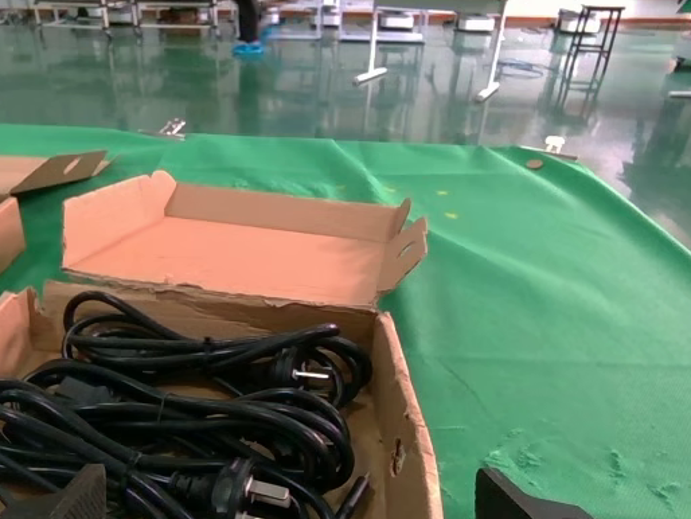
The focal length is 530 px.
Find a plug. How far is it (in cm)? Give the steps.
Location: (225, 494)
Opposite edges: (173, 493), (291, 502)
Apparent span = sqrt((291 - 173)^2 + (502 - 493)^2) = 118 px
True span ≈ 5.4 cm
Distance from the camera = focal length * true span / apparent span = 530 * 5.4 / 118 = 24.3 cm
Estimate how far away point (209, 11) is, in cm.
468.5
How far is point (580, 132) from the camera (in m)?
2.822
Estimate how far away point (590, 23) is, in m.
4.156
